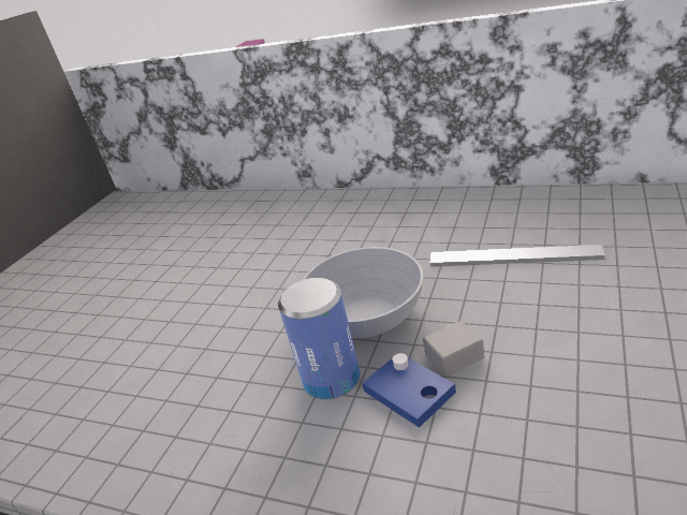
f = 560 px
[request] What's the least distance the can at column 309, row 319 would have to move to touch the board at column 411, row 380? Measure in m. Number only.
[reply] 0.01
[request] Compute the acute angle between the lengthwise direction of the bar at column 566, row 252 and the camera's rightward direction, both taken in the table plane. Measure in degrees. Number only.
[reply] 12
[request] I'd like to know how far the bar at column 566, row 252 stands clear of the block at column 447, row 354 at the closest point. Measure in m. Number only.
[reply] 0.15
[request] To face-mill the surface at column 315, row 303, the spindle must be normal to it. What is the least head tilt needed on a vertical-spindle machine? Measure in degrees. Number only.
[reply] 1
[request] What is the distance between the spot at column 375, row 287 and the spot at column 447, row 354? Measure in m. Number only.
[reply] 0.18
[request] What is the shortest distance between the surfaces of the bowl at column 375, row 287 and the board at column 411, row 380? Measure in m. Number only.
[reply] 0.03
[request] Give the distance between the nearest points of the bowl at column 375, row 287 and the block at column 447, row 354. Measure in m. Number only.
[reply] 0.04
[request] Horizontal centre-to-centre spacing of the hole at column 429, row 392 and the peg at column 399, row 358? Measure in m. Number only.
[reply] 0.05
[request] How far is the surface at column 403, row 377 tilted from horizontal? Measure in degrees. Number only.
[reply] 0
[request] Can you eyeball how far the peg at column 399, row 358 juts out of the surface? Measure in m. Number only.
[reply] 0.01
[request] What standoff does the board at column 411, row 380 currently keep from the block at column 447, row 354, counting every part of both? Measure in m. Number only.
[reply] 0.01
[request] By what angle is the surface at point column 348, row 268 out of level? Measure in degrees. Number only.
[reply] 64
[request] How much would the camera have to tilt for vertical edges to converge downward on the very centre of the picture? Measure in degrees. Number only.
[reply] 58
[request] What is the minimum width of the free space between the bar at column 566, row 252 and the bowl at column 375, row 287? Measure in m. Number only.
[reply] 0.07
